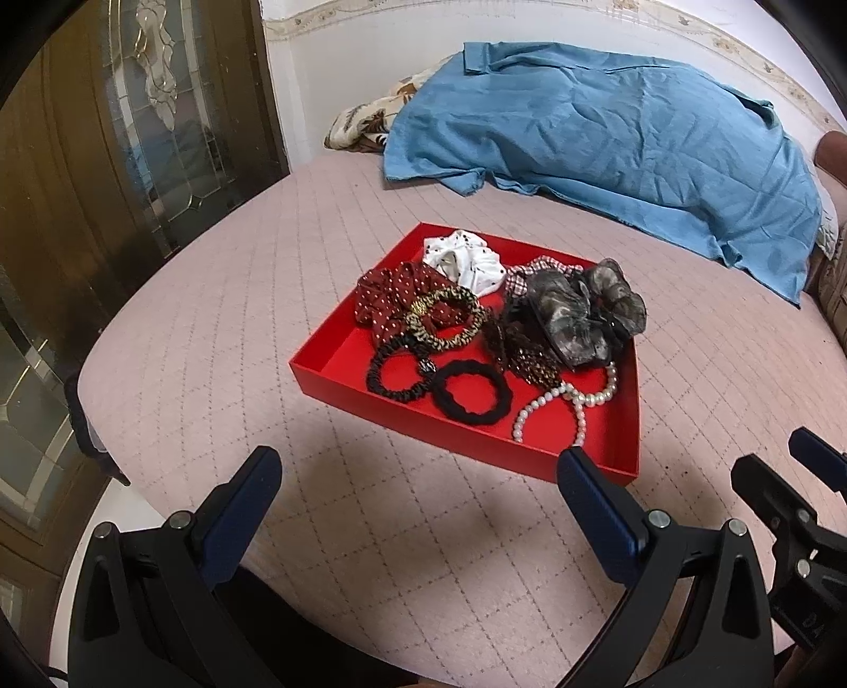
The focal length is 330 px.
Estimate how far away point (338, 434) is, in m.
0.215
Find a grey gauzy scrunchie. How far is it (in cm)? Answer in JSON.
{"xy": [577, 313], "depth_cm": 22.0}
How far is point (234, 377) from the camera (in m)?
0.254
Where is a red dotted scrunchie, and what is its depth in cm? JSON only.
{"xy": [387, 297], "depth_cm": 27.3}
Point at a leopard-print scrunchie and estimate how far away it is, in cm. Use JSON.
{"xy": [448, 318], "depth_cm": 26.7}
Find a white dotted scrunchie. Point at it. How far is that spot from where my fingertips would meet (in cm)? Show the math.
Where the fingertips would meet: at (420, 439), depth ≈ 13.1 cm
White dotted scrunchie: at (466, 260), depth ≈ 28.1 cm
Forward = object depth - fingertip depth = 28.1 - 13.1 = 15.0 cm
Right of the fingertips ≈ 4.1 cm
Down from the fingertips ≈ -12.0 cm
Straight-line distance = √(forward² + right² + down²) = √(15.0² + 4.1² + (-12.0)²) = 19.6 cm
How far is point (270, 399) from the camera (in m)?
0.236
